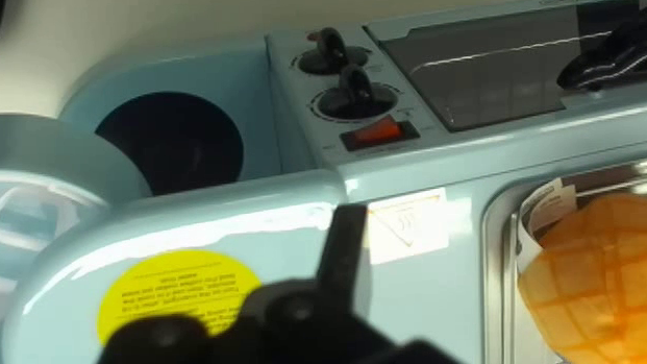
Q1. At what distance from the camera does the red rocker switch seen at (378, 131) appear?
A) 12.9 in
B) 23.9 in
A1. A

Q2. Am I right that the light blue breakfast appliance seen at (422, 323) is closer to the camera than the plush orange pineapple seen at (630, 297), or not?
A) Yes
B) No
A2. B

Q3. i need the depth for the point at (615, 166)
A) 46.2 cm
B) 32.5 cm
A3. B

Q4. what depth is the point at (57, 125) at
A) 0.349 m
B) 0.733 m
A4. A

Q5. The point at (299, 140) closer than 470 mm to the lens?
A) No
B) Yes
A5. B

